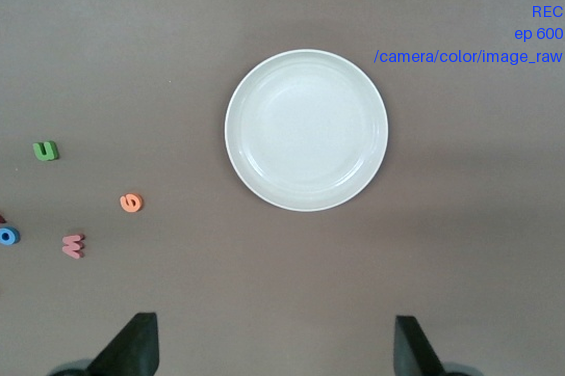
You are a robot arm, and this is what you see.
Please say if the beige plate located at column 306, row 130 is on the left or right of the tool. Right
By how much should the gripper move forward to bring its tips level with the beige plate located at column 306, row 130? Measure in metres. 0.36 m
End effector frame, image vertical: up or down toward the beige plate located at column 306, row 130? Up
